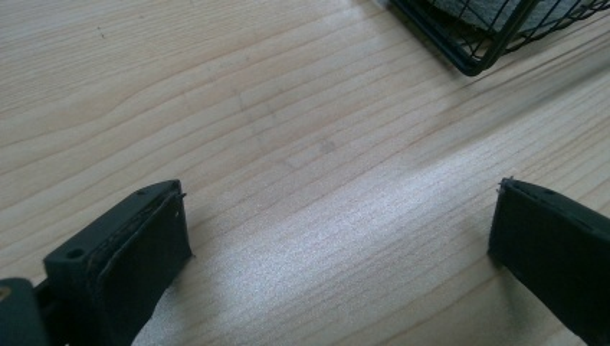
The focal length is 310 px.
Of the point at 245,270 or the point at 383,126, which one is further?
the point at 383,126

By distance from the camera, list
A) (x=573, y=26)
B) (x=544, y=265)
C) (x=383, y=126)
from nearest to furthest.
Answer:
(x=544, y=265)
(x=383, y=126)
(x=573, y=26)

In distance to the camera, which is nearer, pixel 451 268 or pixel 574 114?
pixel 451 268

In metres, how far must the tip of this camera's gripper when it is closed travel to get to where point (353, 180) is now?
0.011

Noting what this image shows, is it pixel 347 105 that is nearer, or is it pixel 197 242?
pixel 197 242

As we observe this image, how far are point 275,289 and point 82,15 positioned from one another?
5.83 inches

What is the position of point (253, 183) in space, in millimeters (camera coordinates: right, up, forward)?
(-17, -4, 105)

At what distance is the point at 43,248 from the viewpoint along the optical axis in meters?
0.094

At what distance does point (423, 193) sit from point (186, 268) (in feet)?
0.258

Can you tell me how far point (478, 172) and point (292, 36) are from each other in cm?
9.2

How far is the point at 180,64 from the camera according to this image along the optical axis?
0.128 metres

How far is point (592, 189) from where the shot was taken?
0.341 feet

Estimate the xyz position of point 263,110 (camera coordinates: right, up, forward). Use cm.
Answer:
(-1.6, 2.4, 11.8)

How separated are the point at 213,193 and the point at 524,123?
11.6cm

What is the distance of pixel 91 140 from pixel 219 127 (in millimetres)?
46

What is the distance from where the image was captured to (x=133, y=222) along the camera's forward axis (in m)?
0.063

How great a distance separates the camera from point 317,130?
115mm

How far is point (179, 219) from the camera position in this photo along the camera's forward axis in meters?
0.079

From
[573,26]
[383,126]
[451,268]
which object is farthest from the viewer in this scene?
[573,26]

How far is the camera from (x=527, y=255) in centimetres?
7.6

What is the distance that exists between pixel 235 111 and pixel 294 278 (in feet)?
0.212

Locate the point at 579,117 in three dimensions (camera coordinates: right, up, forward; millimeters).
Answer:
(103, 21, 117)

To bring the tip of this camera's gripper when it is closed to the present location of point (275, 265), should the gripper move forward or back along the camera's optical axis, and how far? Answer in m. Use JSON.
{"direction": "back", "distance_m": 0.020}

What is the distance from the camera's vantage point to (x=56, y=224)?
0.098 metres

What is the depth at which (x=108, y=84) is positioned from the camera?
123 mm

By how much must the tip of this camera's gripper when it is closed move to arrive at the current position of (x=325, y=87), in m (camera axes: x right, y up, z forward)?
(-0.001, 0.041, 0.010)

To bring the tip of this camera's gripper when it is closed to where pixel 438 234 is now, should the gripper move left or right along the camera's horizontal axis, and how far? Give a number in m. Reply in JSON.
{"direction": "right", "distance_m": 0.032}
